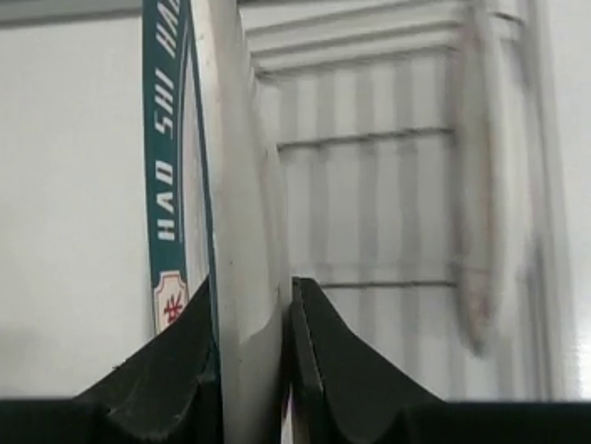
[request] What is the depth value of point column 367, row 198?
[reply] 50.1 centimetres
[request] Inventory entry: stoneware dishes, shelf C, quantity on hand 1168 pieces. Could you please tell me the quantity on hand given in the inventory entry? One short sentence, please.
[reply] The quantity on hand is 1168 pieces.
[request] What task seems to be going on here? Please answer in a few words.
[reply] Handling plates at a dish rack.
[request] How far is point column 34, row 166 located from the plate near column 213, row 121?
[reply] 57.0 centimetres
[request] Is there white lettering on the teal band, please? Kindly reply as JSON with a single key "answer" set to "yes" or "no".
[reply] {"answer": "yes"}
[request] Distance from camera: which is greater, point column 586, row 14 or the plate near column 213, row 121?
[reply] point column 586, row 14
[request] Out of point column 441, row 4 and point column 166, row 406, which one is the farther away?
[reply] point column 441, row 4
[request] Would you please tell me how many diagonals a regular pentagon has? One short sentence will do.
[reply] A regular pentagon has five diagonals.
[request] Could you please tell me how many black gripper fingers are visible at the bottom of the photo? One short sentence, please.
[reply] Two black gripper fingers are visible.
